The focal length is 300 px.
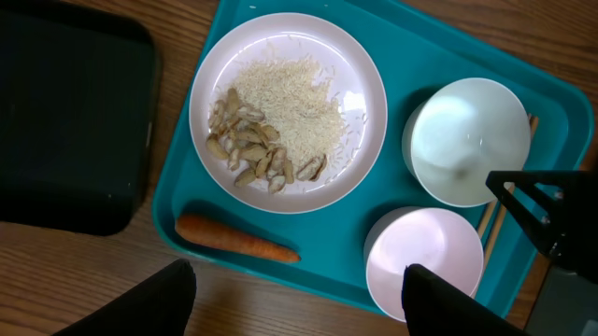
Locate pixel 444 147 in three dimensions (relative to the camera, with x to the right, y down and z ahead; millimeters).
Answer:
(153, -23, 321)

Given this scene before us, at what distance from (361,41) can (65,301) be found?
401mm

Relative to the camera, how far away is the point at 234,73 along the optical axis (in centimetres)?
28.8

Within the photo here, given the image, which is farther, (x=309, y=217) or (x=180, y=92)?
(x=309, y=217)

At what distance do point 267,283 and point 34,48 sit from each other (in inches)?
12.40

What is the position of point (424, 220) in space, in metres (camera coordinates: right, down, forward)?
(0.136, 0.057, 0.330)

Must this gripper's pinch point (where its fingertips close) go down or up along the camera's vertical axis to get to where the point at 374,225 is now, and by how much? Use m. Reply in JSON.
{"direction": "down", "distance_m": 0.027}

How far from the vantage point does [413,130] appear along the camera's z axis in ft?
0.891

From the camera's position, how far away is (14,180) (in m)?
0.285

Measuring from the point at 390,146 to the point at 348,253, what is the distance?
125 mm

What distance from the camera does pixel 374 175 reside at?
32.4 centimetres

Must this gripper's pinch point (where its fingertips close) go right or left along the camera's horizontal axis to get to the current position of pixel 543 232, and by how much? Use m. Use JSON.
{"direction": "right", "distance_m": 0.185}

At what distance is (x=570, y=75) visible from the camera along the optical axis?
332 millimetres

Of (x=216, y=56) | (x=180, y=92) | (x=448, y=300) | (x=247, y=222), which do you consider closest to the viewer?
(x=448, y=300)

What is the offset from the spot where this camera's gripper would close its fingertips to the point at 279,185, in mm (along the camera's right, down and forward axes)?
(-19, -17, 207)

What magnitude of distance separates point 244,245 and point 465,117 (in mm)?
263

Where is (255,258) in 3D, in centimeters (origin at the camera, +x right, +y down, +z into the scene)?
(-4.7, 9.4, 31.9)

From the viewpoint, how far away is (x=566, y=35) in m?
0.325

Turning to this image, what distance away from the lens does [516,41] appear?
0.320 m

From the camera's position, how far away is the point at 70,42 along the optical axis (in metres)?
0.272

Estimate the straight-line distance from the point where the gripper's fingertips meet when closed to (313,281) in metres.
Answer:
0.250

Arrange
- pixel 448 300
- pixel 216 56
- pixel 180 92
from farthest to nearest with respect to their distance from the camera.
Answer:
pixel 180 92 > pixel 216 56 > pixel 448 300

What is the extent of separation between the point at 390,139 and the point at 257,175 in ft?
0.471

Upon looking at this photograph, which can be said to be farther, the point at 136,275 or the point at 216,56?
the point at 136,275

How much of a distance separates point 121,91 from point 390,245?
312mm

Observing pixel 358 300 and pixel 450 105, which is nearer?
pixel 450 105

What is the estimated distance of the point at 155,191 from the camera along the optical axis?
288 millimetres
